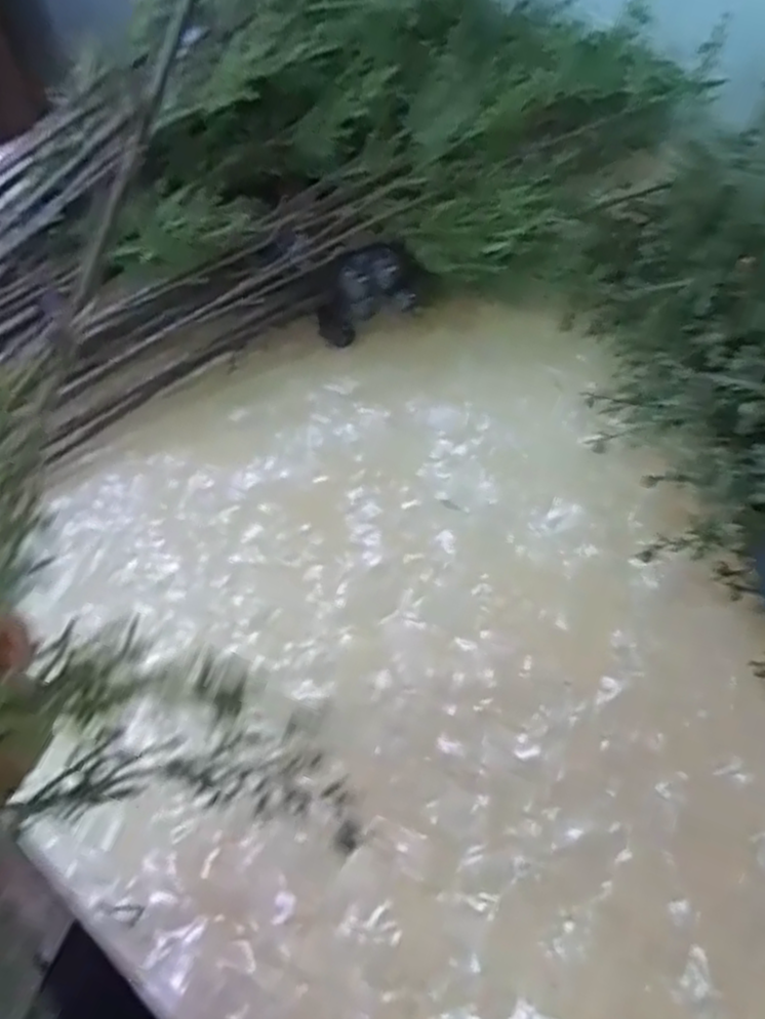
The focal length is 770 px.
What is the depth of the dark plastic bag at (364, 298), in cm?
51.4
